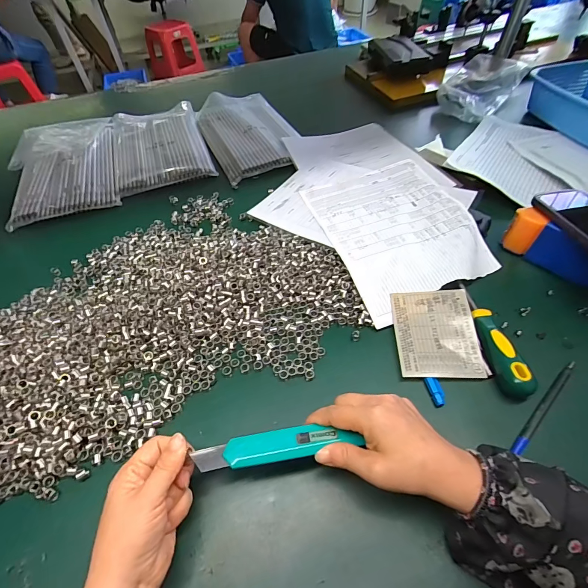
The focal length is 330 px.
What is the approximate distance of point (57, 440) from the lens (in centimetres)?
33.4

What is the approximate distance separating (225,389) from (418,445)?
0.21 metres

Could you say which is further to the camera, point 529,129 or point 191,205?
point 529,129

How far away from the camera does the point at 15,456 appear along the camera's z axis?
330mm

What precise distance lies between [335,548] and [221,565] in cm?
9.5

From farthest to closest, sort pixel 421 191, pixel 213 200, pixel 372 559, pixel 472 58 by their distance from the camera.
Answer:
pixel 472 58
pixel 213 200
pixel 421 191
pixel 372 559

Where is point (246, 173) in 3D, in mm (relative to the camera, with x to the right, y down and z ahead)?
(-91, -230, 640)

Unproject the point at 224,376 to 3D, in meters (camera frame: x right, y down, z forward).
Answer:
(-0.080, 0.094, 0.381)

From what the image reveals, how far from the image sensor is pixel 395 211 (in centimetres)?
51.7

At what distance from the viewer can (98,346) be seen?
39.6 cm

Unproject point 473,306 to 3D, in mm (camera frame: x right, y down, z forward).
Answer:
(223, 15, 416)

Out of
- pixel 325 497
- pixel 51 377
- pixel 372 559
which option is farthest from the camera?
pixel 51 377

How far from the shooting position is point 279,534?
288mm

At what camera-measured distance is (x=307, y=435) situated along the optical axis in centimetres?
29.2

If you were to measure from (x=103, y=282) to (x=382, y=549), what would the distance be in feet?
1.52

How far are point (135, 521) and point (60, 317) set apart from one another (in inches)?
11.91

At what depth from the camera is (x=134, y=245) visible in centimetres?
52.6

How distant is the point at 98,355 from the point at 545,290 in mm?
567

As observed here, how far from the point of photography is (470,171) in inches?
22.46

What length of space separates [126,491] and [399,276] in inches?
14.38

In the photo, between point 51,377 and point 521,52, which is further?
point 521,52

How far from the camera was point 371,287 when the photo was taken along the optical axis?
430 mm

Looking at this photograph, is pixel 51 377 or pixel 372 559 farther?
pixel 51 377
